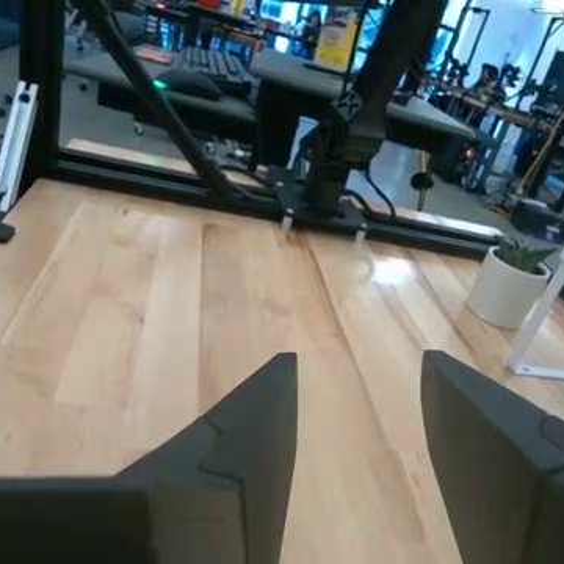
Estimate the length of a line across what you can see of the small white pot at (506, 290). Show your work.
Actual size ≈ 7.1 cm
Opposite edges: (493, 325), (516, 270)
Size in the image = √((516 - 493)² + (325 - 270)²) = 60 px
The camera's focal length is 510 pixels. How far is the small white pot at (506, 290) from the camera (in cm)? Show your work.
Depth = focal length × actual size / size in the image = 510 × 7.1 / 60 = 60.4 cm
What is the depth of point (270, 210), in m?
0.685
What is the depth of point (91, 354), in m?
0.369
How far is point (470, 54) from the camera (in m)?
4.385
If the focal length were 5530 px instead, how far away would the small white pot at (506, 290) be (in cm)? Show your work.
Depth = focal length × actual size / size in the image = 5530 × 7.1 / 60 = 654.4 cm
